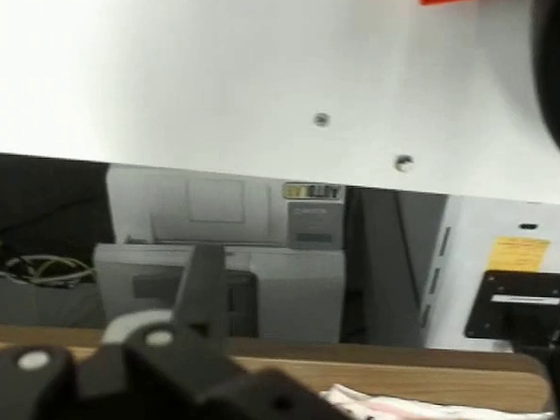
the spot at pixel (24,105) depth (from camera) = 348 millimeters
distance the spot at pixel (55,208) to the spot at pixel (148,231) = 331 millimeters
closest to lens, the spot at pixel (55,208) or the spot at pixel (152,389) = the spot at pixel (152,389)
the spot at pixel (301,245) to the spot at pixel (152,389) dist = 1082 millimeters
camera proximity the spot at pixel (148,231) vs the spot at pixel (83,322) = the spot at pixel (148,231)
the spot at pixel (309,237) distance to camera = 1175 millimeters
